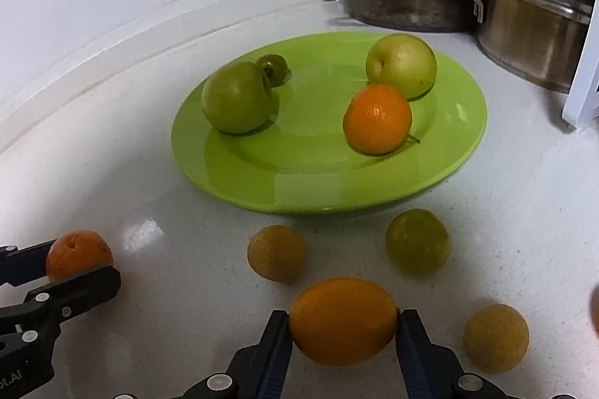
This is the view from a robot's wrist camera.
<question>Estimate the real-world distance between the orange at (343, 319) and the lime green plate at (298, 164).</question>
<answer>0.115 metres</answer>
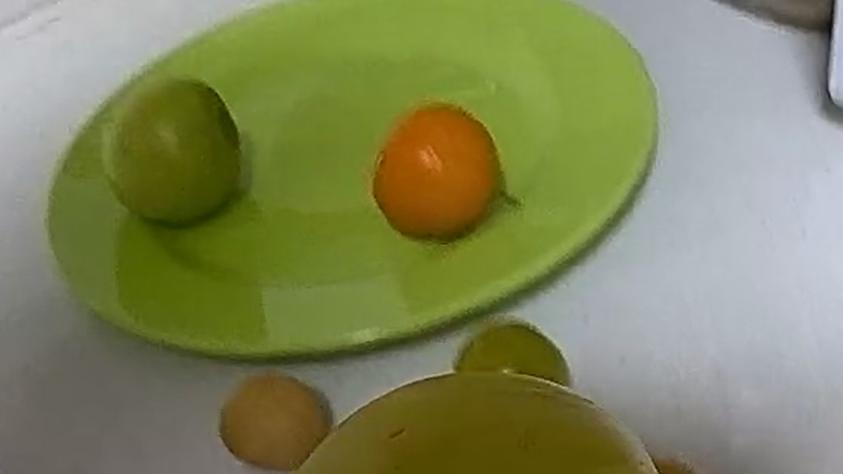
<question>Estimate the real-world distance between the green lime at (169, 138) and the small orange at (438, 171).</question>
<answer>0.093 metres</answer>
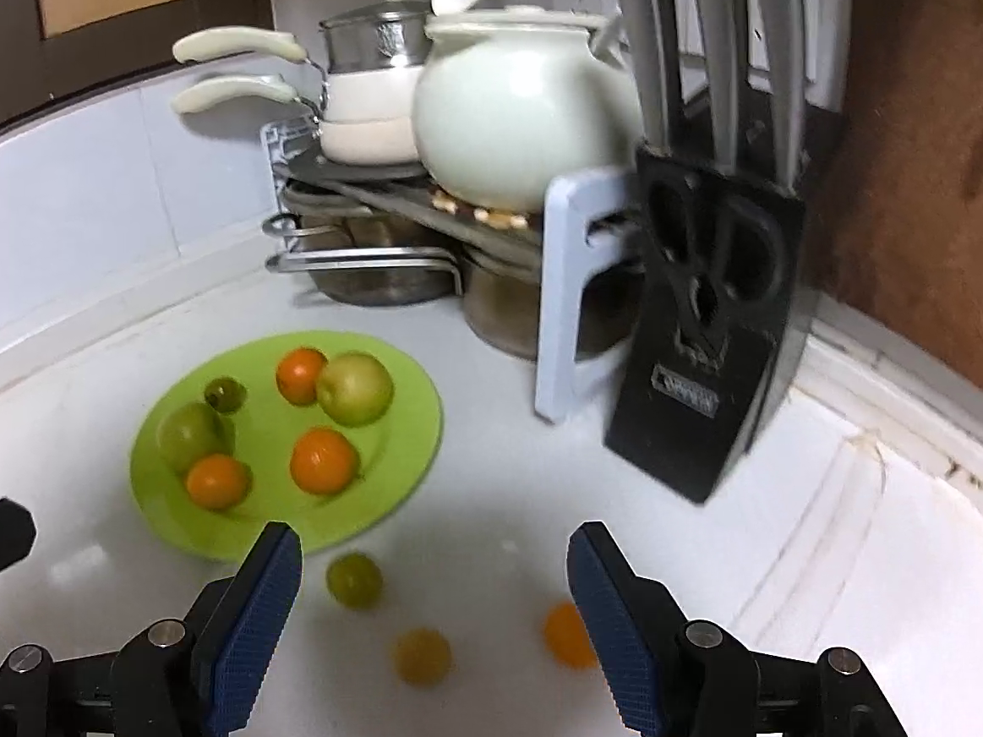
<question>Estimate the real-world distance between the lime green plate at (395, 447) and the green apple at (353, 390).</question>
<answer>0.046 metres</answer>
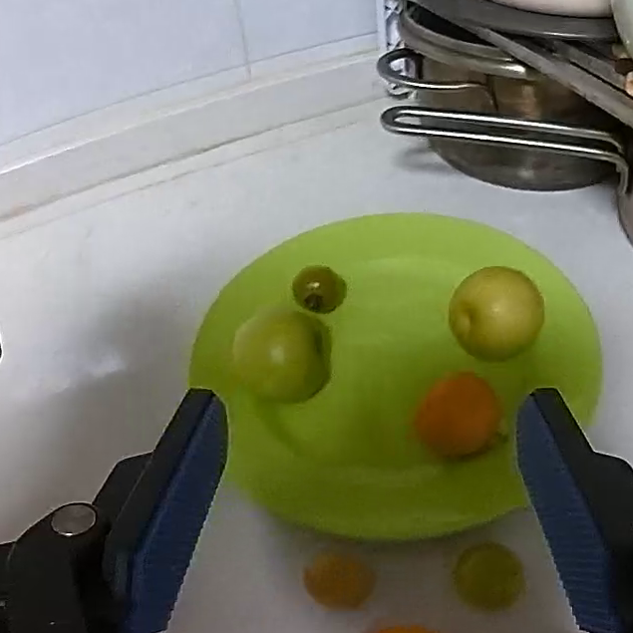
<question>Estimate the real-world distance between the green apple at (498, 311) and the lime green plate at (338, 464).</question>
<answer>0.110 metres</answer>
